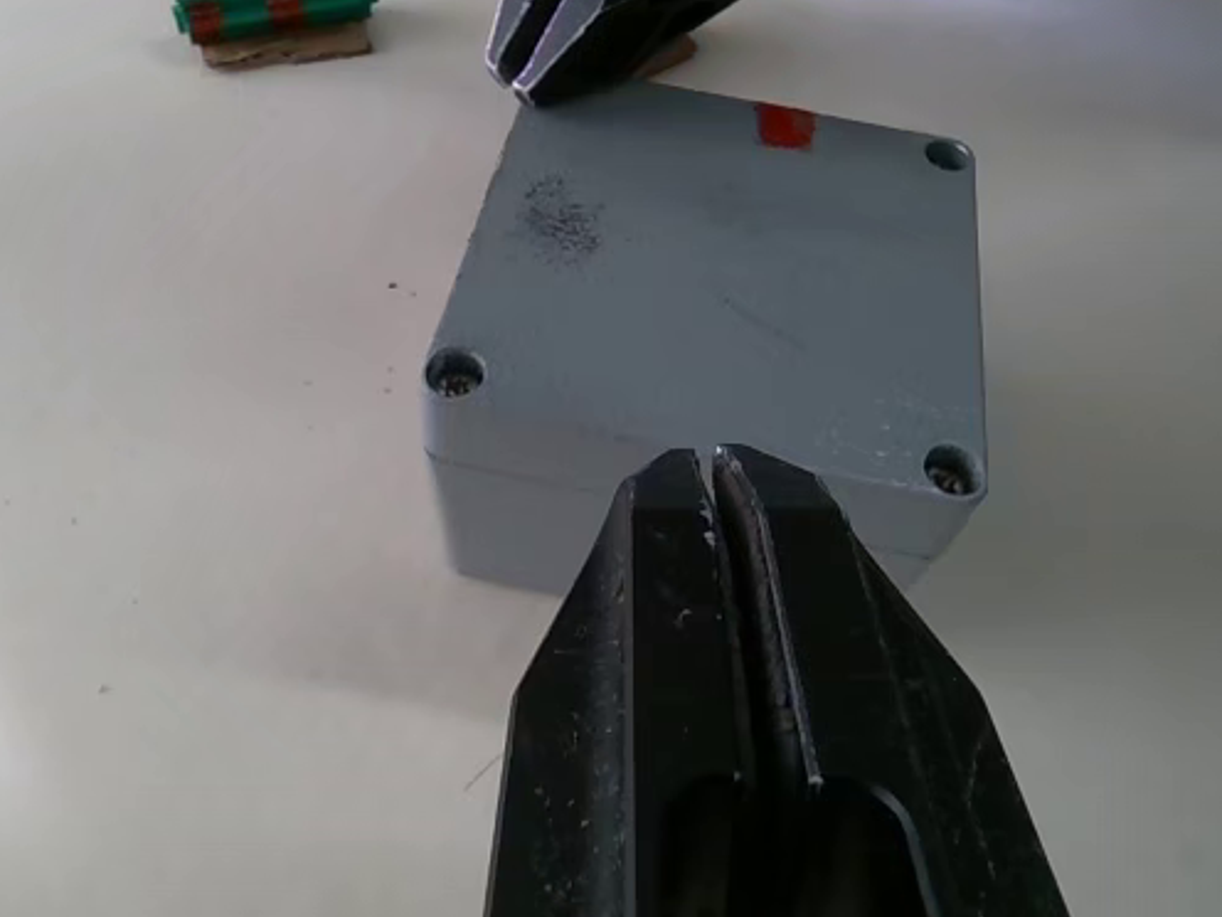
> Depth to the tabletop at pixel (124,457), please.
0.181 m
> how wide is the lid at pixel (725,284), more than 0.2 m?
no
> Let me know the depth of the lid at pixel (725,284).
0.142 m
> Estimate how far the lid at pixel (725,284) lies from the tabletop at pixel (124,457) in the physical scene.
0.118 m
